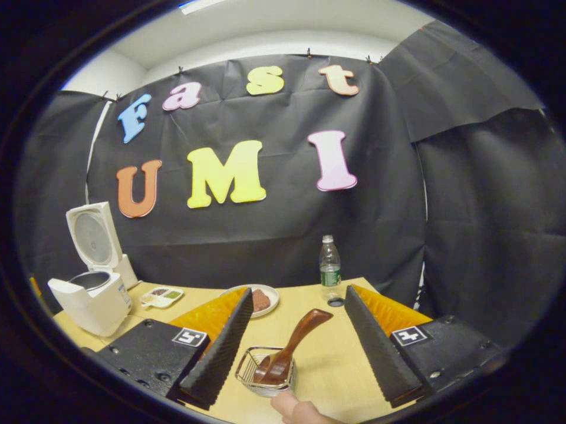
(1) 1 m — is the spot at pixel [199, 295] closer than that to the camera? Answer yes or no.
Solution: Yes
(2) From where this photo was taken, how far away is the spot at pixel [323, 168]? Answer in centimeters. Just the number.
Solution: 76.0
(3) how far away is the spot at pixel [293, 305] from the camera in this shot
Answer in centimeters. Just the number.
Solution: 52.1
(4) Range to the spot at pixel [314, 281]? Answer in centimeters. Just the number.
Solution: 77.4
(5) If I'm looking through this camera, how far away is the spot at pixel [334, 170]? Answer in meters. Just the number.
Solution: 0.755
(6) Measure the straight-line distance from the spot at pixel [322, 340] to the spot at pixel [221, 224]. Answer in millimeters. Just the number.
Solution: 642
